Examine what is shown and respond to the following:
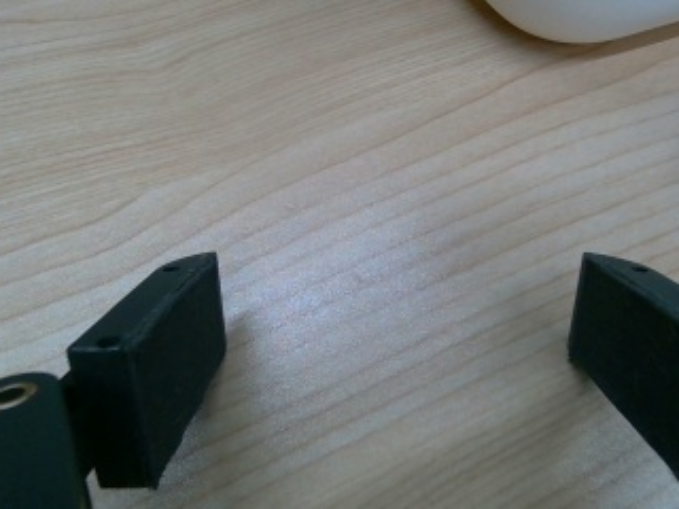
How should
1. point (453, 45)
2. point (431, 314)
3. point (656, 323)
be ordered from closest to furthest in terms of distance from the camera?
point (656, 323), point (431, 314), point (453, 45)

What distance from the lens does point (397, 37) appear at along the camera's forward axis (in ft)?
0.501

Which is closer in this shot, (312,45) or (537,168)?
(537,168)

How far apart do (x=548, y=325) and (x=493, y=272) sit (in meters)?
0.017

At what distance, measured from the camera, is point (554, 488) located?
88 millimetres

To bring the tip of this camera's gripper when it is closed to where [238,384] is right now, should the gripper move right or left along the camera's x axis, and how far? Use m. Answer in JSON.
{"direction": "left", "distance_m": 0.034}

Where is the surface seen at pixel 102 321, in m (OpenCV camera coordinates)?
(-0.034, 0.010, 0.067)

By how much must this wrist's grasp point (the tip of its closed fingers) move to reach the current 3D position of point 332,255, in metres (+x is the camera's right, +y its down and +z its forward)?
(-0.015, -0.007, 0.000)

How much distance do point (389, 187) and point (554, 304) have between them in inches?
1.98

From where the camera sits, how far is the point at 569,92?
139 millimetres

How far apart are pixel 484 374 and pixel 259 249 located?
6.0cm

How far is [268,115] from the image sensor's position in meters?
0.137

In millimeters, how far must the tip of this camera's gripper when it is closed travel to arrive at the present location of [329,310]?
17

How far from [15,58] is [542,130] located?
0.167 metres

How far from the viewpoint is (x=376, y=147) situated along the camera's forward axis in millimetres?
130

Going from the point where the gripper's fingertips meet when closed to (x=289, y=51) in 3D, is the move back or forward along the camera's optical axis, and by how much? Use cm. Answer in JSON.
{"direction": "forward", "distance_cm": 3.7}

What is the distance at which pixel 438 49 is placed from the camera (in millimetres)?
149

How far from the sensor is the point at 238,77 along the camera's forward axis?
0.476 feet

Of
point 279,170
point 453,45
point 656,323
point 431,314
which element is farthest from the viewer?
point 453,45

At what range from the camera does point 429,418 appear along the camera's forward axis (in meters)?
0.095

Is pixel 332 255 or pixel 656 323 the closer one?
pixel 656 323

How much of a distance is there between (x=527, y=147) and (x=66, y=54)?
148 millimetres

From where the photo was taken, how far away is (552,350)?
10.1 cm

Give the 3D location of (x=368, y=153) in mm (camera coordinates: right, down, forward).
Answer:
(8, -28, 129)

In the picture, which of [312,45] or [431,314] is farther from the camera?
[312,45]

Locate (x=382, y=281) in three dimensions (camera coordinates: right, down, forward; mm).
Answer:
(10, 6, 110)

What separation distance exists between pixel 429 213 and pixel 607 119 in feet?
0.212
